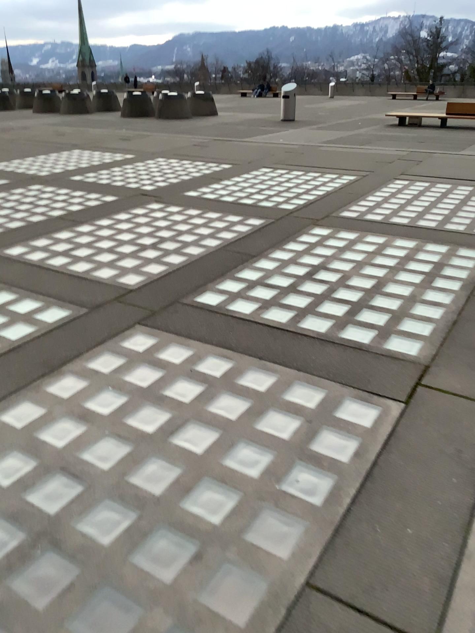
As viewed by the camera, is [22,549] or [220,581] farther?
[22,549]

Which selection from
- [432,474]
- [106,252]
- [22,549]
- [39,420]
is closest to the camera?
[22,549]

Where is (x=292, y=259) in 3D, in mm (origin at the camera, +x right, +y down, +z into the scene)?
(456, -411, 4312)

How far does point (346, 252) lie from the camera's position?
4445 mm

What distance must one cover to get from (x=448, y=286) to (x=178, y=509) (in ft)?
8.76

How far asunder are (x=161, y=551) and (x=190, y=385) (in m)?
1.00

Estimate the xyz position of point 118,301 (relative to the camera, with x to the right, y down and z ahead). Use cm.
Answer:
(-81, -5, 360)

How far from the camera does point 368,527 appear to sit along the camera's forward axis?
1826 millimetres

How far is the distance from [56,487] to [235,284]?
84.9 inches

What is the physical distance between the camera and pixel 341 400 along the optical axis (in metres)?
2.54

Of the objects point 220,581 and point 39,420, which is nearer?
point 220,581

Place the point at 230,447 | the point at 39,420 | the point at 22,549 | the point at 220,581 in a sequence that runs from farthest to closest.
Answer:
the point at 39,420 → the point at 230,447 → the point at 22,549 → the point at 220,581

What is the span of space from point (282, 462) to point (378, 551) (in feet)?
1.72

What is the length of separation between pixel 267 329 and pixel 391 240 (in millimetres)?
2036

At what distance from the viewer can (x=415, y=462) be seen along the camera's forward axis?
2125mm

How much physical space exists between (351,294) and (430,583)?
90.4 inches

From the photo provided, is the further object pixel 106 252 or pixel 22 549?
pixel 106 252

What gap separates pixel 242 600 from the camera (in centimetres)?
157

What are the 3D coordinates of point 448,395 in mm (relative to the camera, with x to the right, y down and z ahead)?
(1027, 419, 2551)

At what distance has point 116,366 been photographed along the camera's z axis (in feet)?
9.31

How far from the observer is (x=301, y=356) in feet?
9.57

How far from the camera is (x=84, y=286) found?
3.84 meters

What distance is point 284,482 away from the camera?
6.68ft
